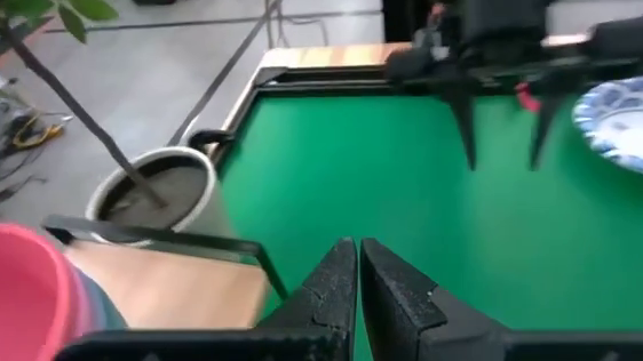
Camera-to-spot at pixel 307,289 range?
(1) 1.7 inches
(2) 2.8 inches
Answer:
(2) 2.8 inches
Camera-to-spot at pixel 526,186 range?
(1) 18.2 inches
(2) 54.3 inches
(3) 31.4 inches
(4) 93.7 inches
Answer:
(1) 18.2 inches
Camera-to-spot at pixel 195,91 range?
(1) 48.6 inches
(2) 96.8 inches
(3) 192.8 inches
Answer:
(2) 96.8 inches
